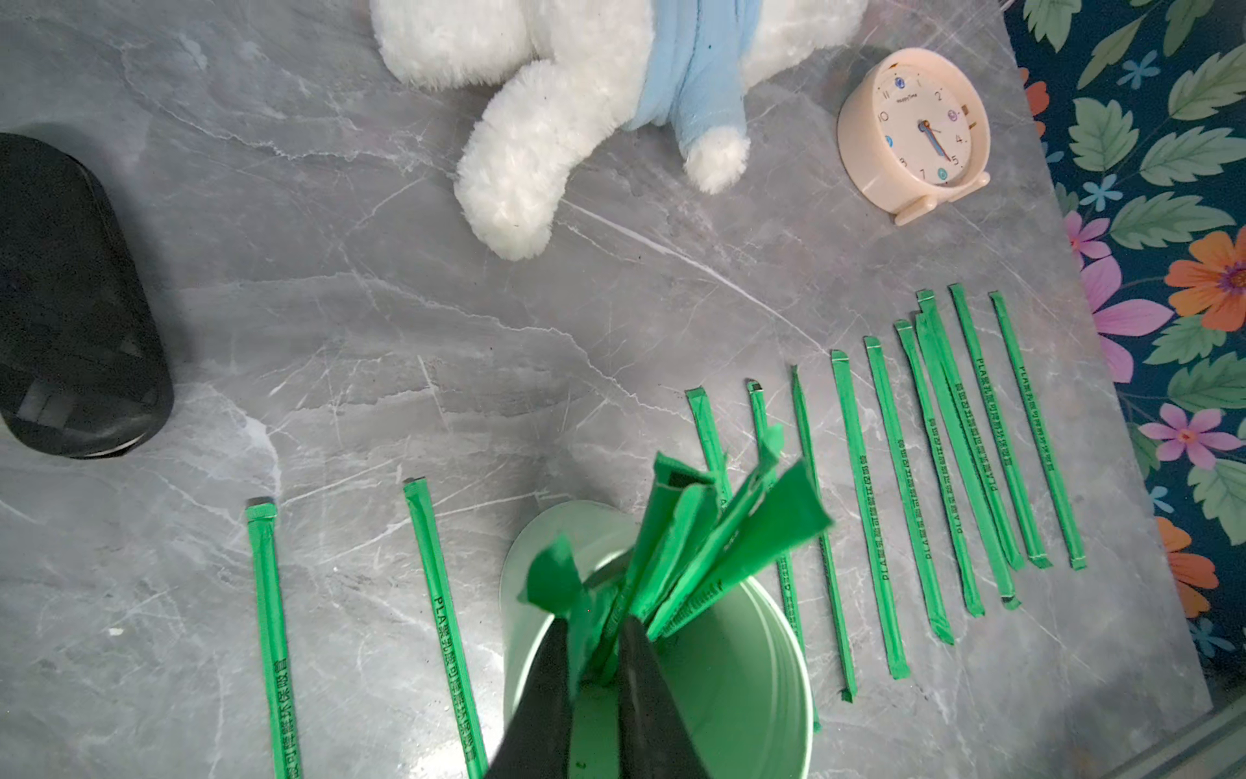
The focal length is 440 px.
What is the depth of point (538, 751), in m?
0.061
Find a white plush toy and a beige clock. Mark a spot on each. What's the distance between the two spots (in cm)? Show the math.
White plush toy: at (616, 63), depth ≈ 25.0 cm
Beige clock: at (915, 131), depth ≈ 37.2 cm
Offset across the image ≈ 26.2 cm
Depth offset = 37.2 - 25.0 = 12.2 cm
Distance = sqrt(offset across the image^2 + depth offset^2) = sqrt(26.2^2 + 12.2^2) = 28.9 cm
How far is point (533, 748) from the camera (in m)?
0.062
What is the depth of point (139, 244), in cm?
25.4
